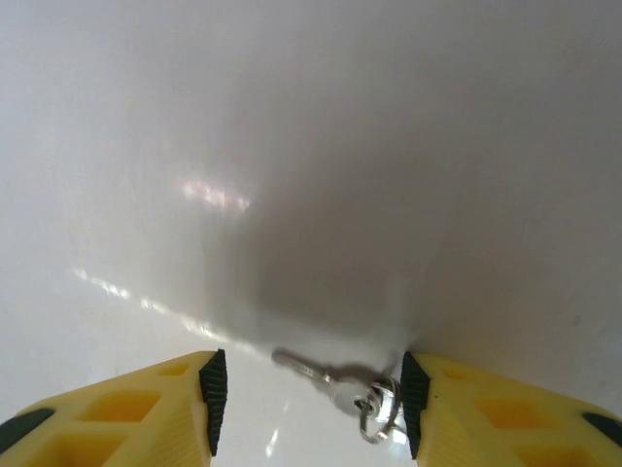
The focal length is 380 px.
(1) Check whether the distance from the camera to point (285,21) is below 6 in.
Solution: Yes.
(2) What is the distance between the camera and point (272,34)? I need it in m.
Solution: Around 0.070 m.
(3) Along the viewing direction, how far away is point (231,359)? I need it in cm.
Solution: Around 10.7 cm.
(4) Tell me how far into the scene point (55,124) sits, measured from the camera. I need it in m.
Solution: Around 0.090 m.
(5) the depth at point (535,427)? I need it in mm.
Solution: Around 62 mm.
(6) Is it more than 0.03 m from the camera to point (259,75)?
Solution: Yes.
